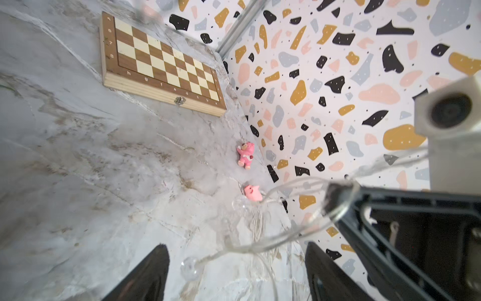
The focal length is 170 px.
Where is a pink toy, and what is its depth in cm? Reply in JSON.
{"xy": [246, 149], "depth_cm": 41.6}
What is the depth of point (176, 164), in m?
0.30
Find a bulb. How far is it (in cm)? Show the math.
Pixel: (191, 268)
Opposite edges: (183, 260), (198, 276)
Size in the image = sqrt((198 - 183)^2 + (276 - 260)^2) = 22 px
Real size ≈ 3.3 cm
Depth = focal length * real size / size in the image = 170 * 3.3 / 22 = 25.5 cm
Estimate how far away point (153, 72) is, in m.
0.30
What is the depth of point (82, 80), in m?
0.24
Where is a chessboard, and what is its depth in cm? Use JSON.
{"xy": [147, 69], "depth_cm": 29.3}
